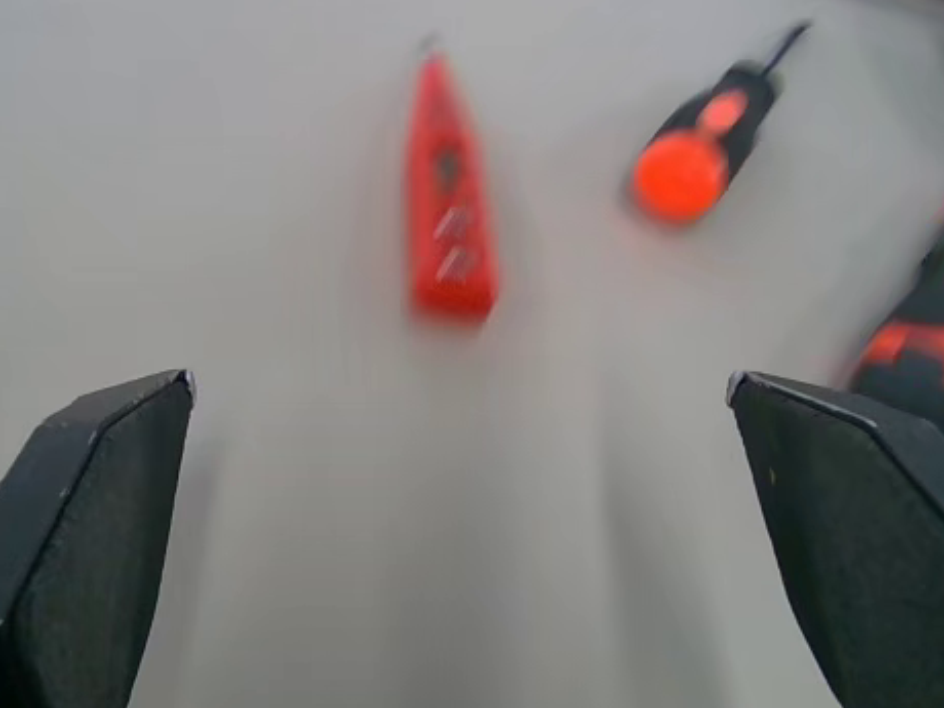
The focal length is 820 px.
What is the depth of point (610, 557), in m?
0.132
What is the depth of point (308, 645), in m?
0.111
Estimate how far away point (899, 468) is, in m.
0.071
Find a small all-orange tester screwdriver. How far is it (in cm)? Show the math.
Pixel: (452, 237)
Endpoints: (408, 181), (482, 178)
Size in pixels = sqrt((482 - 408)**2 + (181 - 178)**2) = 74 px
Physical size ~ 1.6 cm
Distance from the camera = focal length * physical size / size in pixels = 820 * 1.6 / 74 = 17.7 cm
